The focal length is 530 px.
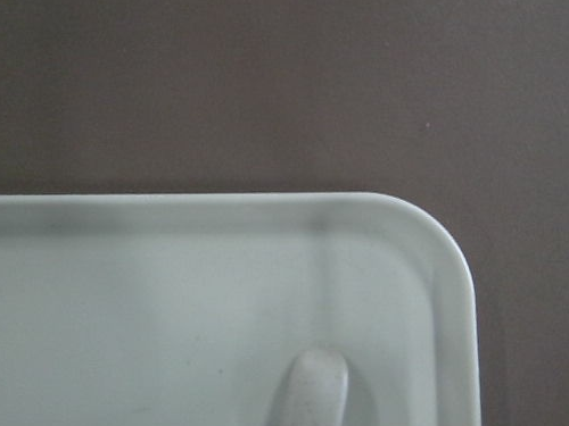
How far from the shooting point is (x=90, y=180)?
0.571 feet

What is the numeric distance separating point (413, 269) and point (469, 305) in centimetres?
2.0

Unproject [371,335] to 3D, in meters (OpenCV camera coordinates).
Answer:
(0.028, 0.039, 0.169)

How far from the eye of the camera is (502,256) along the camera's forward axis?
0.176 metres

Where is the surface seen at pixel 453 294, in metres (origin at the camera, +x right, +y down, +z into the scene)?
(0.053, 0.026, 0.166)

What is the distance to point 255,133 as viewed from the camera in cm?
17.8

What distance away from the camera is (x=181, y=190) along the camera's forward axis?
175mm

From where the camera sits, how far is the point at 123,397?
16.3cm

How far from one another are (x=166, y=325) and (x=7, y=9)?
12.0cm

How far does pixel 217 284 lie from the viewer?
16.9 centimetres

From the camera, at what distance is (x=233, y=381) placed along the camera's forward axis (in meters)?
0.165

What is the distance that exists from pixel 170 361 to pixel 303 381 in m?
0.042

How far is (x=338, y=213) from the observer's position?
16.9 cm

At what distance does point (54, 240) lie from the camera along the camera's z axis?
0.555 ft

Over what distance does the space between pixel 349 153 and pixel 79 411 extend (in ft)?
0.392

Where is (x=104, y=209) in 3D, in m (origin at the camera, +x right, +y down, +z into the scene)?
(-0.057, -0.001, 0.166)

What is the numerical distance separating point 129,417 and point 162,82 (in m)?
0.109

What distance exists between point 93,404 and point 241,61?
12.1cm
